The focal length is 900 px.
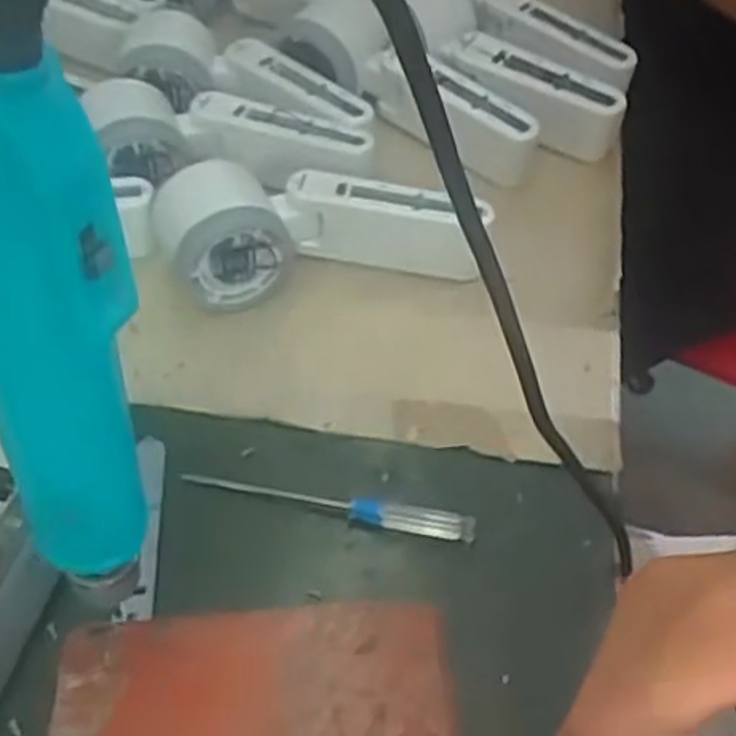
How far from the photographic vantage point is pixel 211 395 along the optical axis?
1.387ft

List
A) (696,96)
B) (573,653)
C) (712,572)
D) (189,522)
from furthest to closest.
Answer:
(696,96), (189,522), (573,653), (712,572)

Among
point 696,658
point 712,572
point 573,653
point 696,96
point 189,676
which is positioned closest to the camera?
point 696,658

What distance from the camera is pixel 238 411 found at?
16.47 inches

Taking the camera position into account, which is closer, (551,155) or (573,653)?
(573,653)

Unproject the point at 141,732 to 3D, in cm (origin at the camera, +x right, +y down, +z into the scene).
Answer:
(-7.2, 11.6, 29.0)

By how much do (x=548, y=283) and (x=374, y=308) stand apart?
0.302 ft

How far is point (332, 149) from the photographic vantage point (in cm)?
48.0

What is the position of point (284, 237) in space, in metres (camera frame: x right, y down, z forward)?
(-0.040, -0.064, 0.436)

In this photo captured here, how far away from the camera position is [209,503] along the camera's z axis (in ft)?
1.274

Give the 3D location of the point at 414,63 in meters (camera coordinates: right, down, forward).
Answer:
(0.009, -0.060, 0.174)

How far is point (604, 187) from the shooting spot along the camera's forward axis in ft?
1.703

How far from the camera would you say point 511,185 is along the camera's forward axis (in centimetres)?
51.0

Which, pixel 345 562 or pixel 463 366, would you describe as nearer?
pixel 345 562

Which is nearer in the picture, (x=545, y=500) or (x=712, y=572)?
(x=712, y=572)

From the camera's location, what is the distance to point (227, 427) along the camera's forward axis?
41.3 cm

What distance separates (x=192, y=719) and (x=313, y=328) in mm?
211

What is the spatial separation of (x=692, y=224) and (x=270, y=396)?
416mm

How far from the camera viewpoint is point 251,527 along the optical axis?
15.06 inches

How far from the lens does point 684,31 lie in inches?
23.67

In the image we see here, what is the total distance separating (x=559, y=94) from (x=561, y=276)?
11.2 cm

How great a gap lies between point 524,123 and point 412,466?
212 millimetres

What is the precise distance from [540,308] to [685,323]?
30.0 cm
